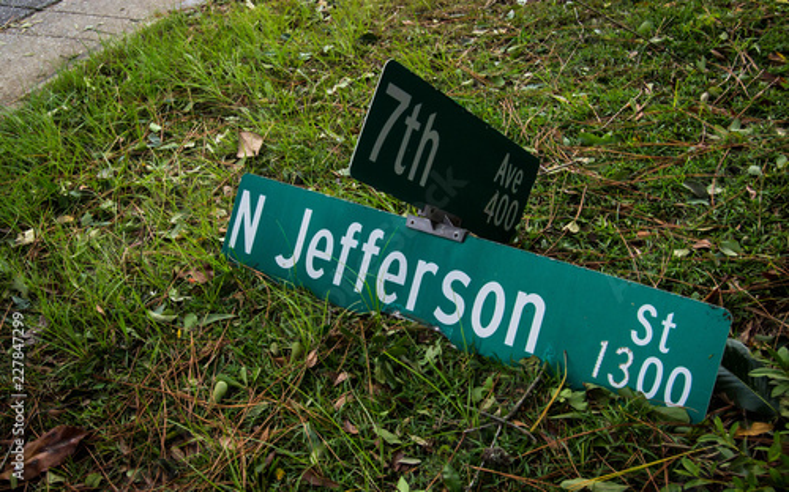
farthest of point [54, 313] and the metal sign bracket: point [54, 313]
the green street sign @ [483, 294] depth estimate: 1.52 metres
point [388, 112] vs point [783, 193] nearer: point [388, 112]
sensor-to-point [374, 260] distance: 1.62 metres
